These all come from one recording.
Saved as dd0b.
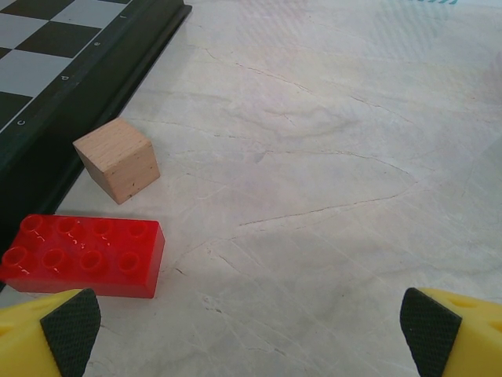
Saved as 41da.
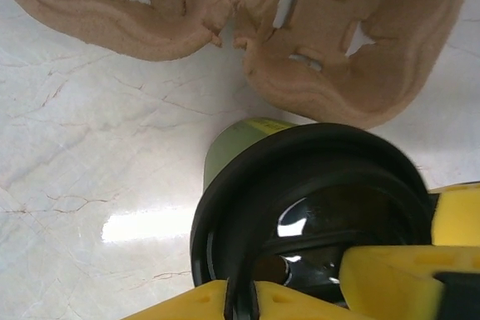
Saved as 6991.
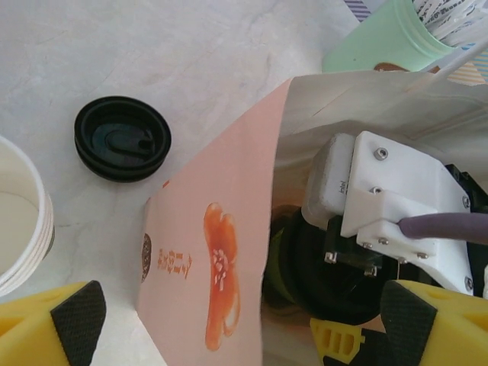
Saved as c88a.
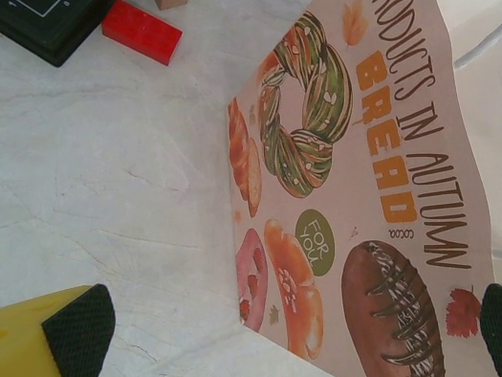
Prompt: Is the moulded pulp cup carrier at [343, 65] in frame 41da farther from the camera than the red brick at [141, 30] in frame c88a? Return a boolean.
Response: False

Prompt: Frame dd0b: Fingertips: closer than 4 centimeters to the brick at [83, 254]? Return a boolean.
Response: False

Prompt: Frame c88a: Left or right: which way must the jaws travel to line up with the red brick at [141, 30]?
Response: Left

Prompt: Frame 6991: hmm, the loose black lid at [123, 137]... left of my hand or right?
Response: Left

